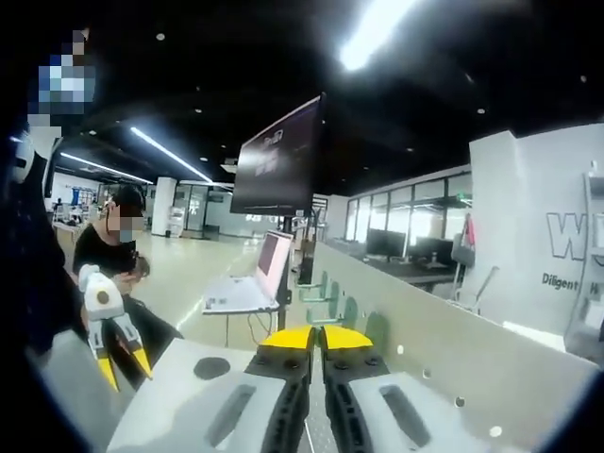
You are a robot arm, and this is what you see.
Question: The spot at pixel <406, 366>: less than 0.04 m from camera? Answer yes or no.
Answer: no

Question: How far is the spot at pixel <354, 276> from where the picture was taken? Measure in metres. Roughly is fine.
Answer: 0.18 m

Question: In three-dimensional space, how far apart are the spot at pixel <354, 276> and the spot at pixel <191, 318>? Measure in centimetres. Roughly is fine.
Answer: 256 cm

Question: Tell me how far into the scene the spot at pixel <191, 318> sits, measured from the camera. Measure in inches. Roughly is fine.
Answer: 77 in

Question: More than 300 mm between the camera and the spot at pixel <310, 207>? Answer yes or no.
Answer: yes

